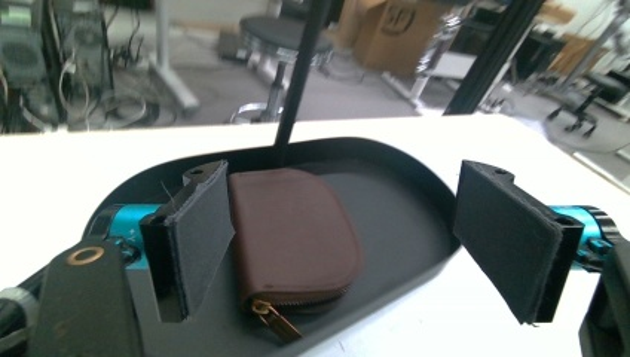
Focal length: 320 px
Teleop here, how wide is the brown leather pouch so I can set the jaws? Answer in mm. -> 86 millimetres.
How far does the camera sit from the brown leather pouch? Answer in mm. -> 204 millimetres.
